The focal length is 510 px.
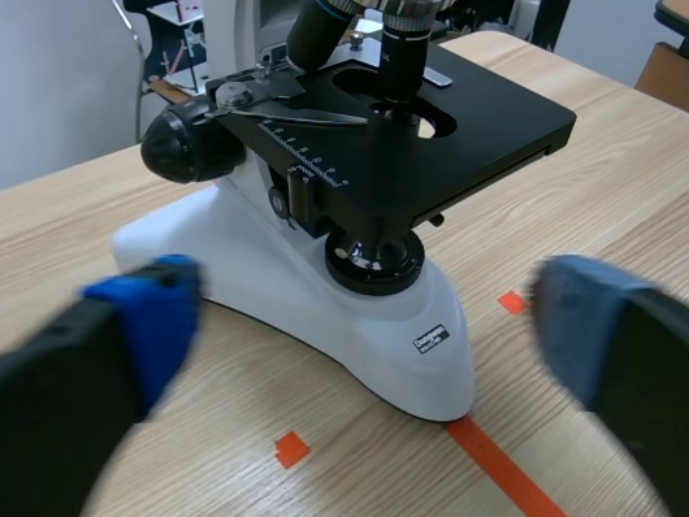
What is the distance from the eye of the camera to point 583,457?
32.8 centimetres

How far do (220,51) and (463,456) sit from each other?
29.3 centimetres

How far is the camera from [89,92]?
1.45 m

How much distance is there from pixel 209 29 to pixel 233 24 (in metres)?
0.03

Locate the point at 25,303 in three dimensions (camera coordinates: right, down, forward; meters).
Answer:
(-0.257, 0.036, 0.398)

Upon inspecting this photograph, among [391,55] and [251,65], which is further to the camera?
[251,65]

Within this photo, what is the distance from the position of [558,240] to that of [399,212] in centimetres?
32.6

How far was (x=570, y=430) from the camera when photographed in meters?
0.34

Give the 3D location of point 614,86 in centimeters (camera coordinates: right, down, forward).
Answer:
(36.3, -23.2, 71.0)

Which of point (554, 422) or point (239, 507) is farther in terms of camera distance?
point (554, 422)

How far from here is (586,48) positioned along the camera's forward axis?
180.8 centimetres

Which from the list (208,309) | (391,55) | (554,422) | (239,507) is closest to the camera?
(391,55)

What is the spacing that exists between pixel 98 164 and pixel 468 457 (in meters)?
0.46

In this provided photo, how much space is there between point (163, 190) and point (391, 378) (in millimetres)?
319

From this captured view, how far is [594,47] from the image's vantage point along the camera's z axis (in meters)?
1.79

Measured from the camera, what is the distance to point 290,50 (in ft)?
0.80

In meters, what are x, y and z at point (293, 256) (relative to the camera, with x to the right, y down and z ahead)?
(-0.035, -0.001, 0.347)

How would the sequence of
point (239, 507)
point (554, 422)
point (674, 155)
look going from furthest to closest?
point (674, 155)
point (554, 422)
point (239, 507)

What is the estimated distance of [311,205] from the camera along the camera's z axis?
22.7 cm

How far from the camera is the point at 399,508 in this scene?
0.985 ft

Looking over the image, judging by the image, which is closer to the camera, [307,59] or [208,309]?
[307,59]

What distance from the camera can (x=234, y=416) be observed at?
338mm

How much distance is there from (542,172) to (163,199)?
0.40 metres
